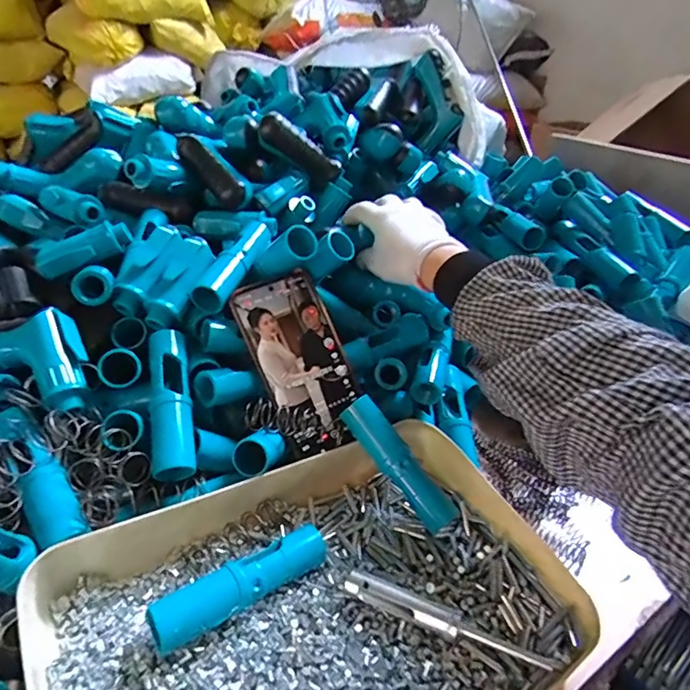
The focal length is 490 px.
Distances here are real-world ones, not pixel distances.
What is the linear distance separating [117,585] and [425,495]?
0.231 meters

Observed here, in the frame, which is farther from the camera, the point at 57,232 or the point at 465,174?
the point at 465,174

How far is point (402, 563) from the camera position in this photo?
1.215 ft

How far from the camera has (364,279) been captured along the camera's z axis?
0.538 m

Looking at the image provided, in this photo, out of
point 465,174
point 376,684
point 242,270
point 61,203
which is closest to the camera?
point 376,684

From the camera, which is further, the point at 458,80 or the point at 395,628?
the point at 458,80

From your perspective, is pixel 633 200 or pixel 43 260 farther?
pixel 633 200

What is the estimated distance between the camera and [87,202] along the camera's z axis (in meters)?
0.514

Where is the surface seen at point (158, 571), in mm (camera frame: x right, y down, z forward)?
(-134, 163, 352)

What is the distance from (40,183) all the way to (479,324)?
1.750 feet

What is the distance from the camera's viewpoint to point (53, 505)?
1.064 feet

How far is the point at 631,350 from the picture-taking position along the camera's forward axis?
0.287 metres

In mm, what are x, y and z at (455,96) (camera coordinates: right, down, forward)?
(162, -364, 717)

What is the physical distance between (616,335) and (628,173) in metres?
0.637

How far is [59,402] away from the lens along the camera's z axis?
1.186 ft

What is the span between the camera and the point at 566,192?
62.7 cm

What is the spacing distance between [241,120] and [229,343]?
29.3 centimetres

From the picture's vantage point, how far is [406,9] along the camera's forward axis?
6.691ft

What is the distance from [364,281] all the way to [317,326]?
0.123 meters

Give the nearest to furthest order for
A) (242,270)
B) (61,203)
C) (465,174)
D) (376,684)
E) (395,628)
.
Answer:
1. (376,684)
2. (395,628)
3. (242,270)
4. (61,203)
5. (465,174)

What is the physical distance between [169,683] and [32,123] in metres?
0.647

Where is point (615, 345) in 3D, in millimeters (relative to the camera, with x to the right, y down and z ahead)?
(161, 0, 292)

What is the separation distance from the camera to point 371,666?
0.981 feet
